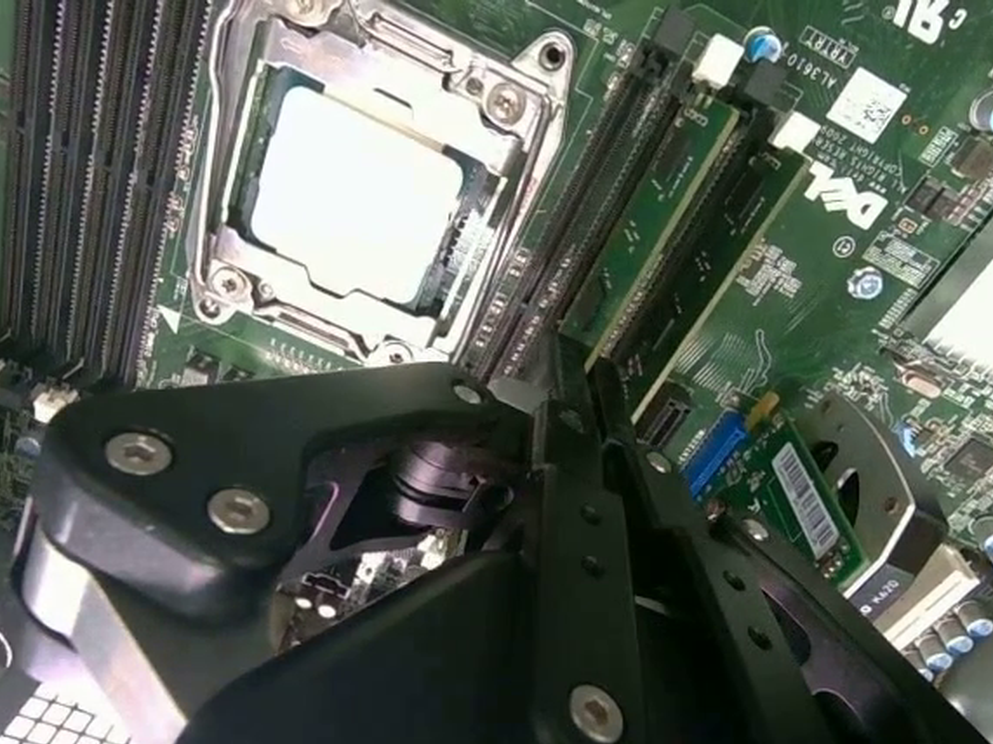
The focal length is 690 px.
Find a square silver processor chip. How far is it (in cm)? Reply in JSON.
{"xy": [357, 200], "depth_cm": 16.1}
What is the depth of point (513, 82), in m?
0.149
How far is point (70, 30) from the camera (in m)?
0.150
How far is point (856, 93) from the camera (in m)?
0.149
